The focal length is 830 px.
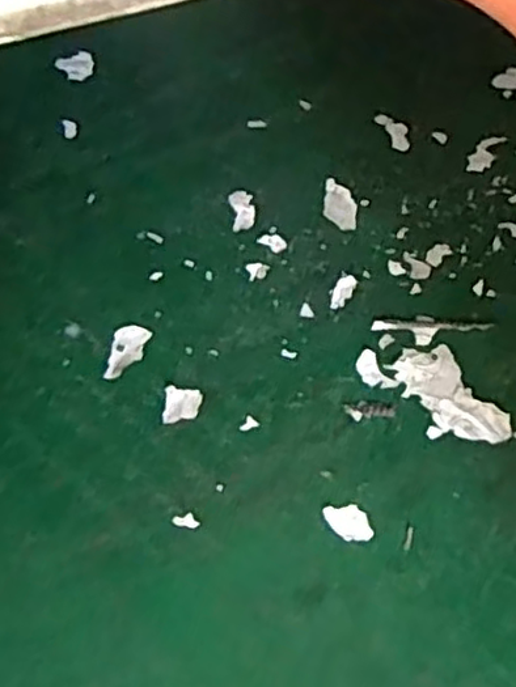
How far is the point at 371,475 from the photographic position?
24.60 inches

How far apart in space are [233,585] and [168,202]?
0.357 m

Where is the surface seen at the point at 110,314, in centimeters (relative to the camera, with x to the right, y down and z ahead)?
(-12.5, -2.5, 73.1)

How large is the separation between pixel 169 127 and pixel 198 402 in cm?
30.2

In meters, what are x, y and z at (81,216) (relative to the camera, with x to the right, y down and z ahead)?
(-0.160, -0.117, 0.785)

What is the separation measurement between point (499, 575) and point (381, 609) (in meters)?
0.087

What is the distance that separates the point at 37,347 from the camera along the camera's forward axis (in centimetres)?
72.5

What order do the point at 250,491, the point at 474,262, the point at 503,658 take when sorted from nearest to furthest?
the point at 503,658 < the point at 250,491 < the point at 474,262

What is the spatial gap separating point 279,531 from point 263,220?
283 mm

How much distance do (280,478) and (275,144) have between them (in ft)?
1.098

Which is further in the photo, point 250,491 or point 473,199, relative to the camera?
point 473,199

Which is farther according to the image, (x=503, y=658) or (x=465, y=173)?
(x=465, y=173)

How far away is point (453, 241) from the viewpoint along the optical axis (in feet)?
2.349

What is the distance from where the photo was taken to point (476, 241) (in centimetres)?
71.2

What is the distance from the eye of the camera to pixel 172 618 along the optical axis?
1.986 feet

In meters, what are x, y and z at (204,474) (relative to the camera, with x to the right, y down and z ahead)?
(-0.039, 0.099, 0.646)

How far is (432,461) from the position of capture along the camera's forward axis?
24.48 inches

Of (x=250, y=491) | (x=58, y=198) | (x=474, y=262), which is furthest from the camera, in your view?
(x=58, y=198)

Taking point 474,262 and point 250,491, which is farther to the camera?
point 474,262

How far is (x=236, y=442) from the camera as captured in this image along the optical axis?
65.5cm

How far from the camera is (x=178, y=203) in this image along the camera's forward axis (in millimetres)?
779

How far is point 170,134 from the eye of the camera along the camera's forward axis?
0.822 metres

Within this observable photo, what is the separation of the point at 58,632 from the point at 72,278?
0.980 ft
